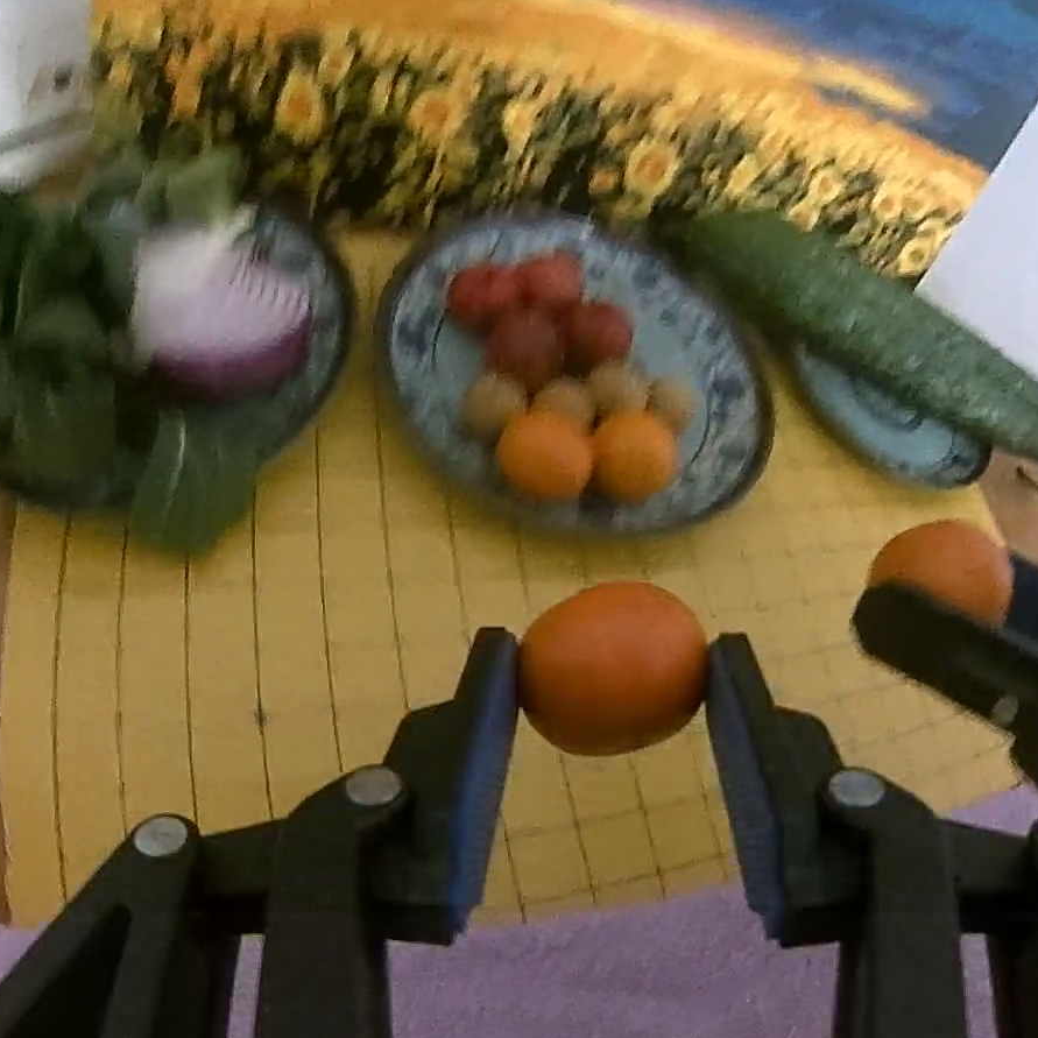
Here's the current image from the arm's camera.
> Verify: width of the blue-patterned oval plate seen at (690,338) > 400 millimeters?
No
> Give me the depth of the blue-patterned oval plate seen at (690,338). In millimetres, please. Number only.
343
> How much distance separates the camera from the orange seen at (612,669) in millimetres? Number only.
109
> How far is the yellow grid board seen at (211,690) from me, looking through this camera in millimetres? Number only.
191
